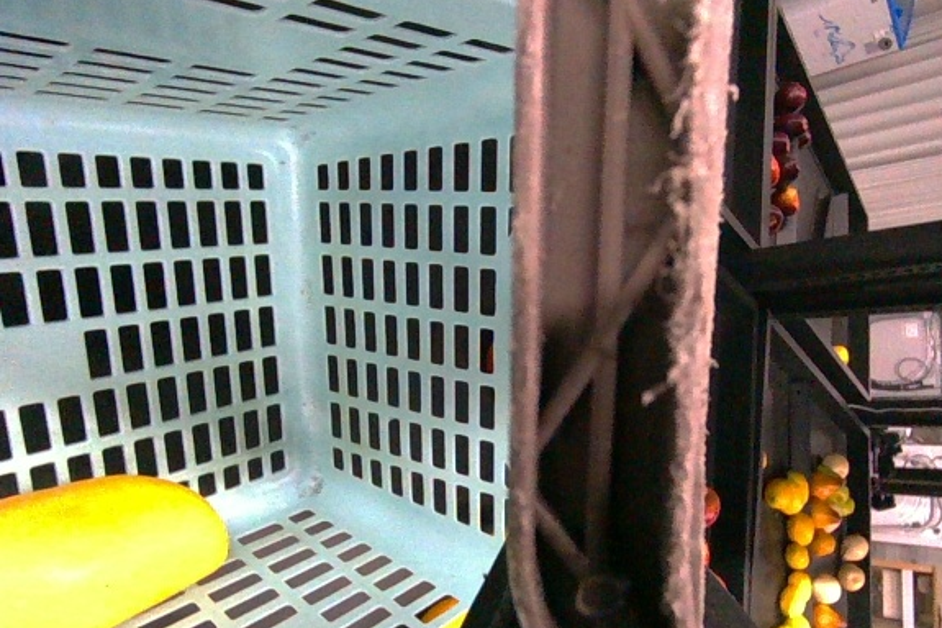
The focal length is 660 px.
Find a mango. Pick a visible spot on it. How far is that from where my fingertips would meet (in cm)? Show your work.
Where the fingertips would meet: at (581, 504), depth ≈ 10.2 cm
Mango: at (99, 563), depth ≈ 25.1 cm
Forward = object depth − fingertip depth = 25.1 − 10.2 = 14.9 cm
Right of the fingertips ≈ -17.4 cm
Down from the fingertips ≈ 5.5 cm
Distance = √(forward² + right² + down²) = √(14.9² + (-17.4)² + 5.5²) = 23.6 cm
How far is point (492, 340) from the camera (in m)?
0.285
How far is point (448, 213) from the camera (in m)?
0.285
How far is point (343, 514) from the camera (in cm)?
35.6
